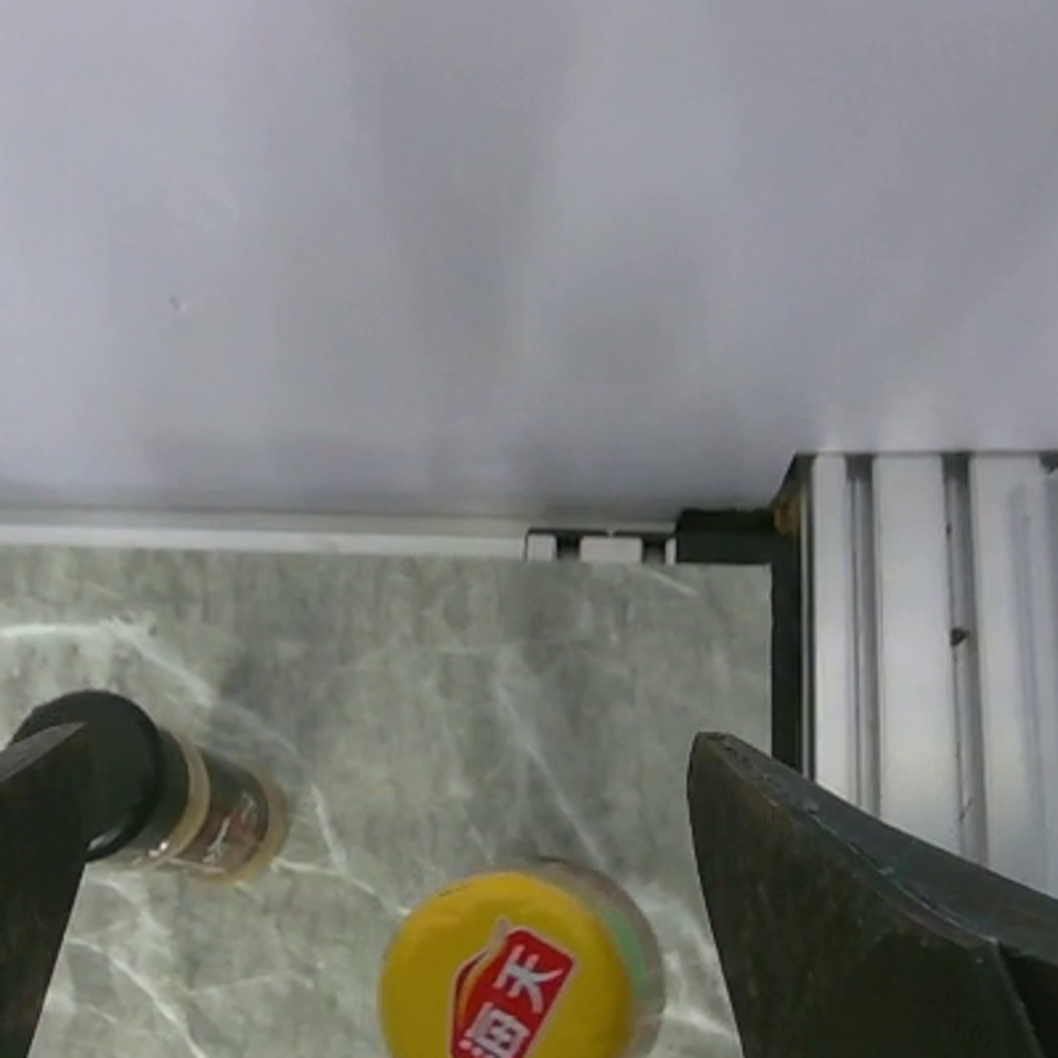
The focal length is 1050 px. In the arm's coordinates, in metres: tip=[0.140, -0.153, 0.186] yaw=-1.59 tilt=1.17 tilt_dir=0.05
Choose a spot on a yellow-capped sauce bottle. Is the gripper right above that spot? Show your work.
Yellow-capped sauce bottle: at (523, 995)
Where the gripper would land: (508, 861)
Gap right in the image ~ 0.021 m
Gap up in the image ~ -0.032 m
Image right, in the arm's axes = (cos(yaw), sin(yaw)) = (cos(-1.59), sin(-1.59)) = (-0.019, -1.000)
Image up, in the arm's axes = (-sin(yaw), cos(yaw)) = (1.000, -0.019)
Move = gap right * image right + gap up * image up = 0.021 * (-0.019, -1.000) + (-0.032) * (1.000, -0.019) = (-0.032, -0.020) m
Target = tip + move = (0.140, -0.153) + (-0.032, -0.020) = (0.108, -0.173) m
Distance to move = sqrt((-0.032)**2 + (-0.020)**2) = 0.038 m
Lined up (within 0.02 m)? 0.038 >= 0.02, so no
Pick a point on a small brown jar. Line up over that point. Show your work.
Small brown jar: at (176, 807)
Where the gripper would land: (508, 861)
Gap right in the image ~ -0.072 m
Gap up in the image ~ 0.007 m
Image right, in the arm's axes = (cos(yaw), sin(yaw)) = (cos(-1.59), sin(-1.59)) = (-0.019, -1.000)
Image up, in the arm's axes = (-sin(yaw), cos(yaw)) = (1.000, -0.019)
Move = gap right * image right + gap up * image up = -0.072 * (-0.019, -1.000) + 0.007 * (1.000, -0.019) = (0.008, 0.072) m
Target = tip + move = (0.140, -0.153) + (0.008, 0.072) = (0.148, -0.081) m
Distance to move = sqrt(0.008**2 + 0.072**2) = 0.072 m
Lined up already (within 0.02 m)? 0.072 >= 0.02, so no
